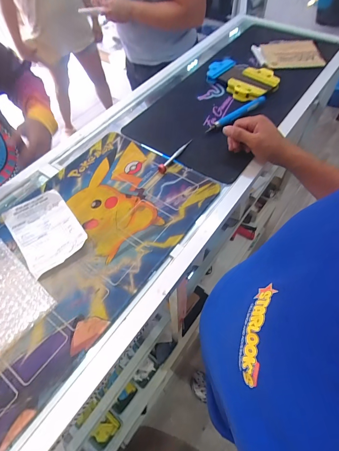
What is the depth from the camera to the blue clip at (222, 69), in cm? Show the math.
Opposite edges: (207, 80), (233, 60)
Physical span across the line of sight ≈ 9.3 cm
Apparent span = √((233 - 207)² + (80 - 60)²) = 33 px
Focal length ≈ 270 px
Distance from the camera = focal length · physical span / apparent span = 270 · 9.3 / 33 = 76.1 cm
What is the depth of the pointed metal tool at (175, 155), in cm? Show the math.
Opposite edges: (191, 139), (162, 173)
Physical span across the line of sight ≈ 9.5 cm
Apparent span = √((191 - 162)² + (173 - 139)²) = 45 px
Distance from the camera = focal length · physical span / apparent span = 270 · 9.5 / 45 = 57.0 cm
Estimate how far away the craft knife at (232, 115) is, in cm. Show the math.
Opposite edges: (205, 133), (266, 97)
Physical span across the line of sight ≈ 16.5 cm
Apparent span = √((266 - 205)² + (133 - 97)²) = 71 px
Distance from the camera = focal length · physical span / apparent span = 270 · 16.5 / 71 = 62.7 cm
